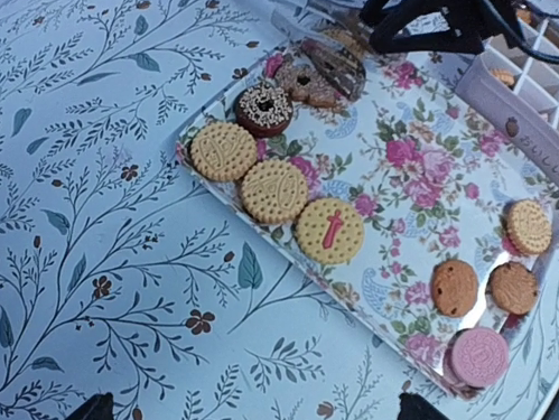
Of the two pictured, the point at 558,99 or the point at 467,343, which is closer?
the point at 467,343

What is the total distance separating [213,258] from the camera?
0.858ft

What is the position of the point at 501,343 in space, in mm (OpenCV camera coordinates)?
(164, 95, 237)

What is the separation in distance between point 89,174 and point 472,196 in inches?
12.25

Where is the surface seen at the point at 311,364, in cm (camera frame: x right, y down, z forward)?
(2.3, 10.3, 24.1)

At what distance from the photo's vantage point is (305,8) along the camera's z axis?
0.355 metres

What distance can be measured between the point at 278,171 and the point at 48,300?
195mm

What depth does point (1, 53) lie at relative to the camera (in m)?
0.318

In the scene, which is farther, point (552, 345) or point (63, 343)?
point (552, 345)

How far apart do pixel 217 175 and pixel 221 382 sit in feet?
0.471

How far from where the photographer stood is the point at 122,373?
0.748 ft

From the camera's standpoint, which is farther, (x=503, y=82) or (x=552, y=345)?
(x=503, y=82)

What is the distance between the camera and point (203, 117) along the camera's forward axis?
0.288 metres

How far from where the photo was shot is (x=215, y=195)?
0.268 m

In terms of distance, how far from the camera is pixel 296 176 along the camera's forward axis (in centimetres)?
27.2

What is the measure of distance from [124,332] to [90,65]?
24.6cm

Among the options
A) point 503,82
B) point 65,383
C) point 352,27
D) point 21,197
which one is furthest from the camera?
point 352,27

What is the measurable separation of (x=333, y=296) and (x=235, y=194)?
0.100 m

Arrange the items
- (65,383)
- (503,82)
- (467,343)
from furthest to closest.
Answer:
(503,82)
(467,343)
(65,383)

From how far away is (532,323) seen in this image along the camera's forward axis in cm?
26.1

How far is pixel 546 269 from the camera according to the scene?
0.264 m

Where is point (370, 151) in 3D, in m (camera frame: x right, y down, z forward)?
(0.072, -0.046, 0.297)

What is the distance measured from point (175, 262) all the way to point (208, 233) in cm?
3.2
